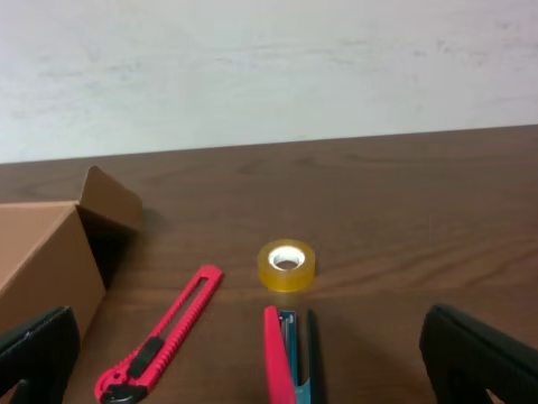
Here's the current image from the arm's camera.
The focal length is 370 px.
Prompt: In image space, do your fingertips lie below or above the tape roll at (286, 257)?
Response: below

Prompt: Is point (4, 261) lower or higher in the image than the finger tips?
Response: higher

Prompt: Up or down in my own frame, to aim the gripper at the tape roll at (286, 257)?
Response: down

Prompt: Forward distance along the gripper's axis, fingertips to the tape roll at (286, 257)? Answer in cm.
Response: 23.0

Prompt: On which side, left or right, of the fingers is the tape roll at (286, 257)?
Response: right

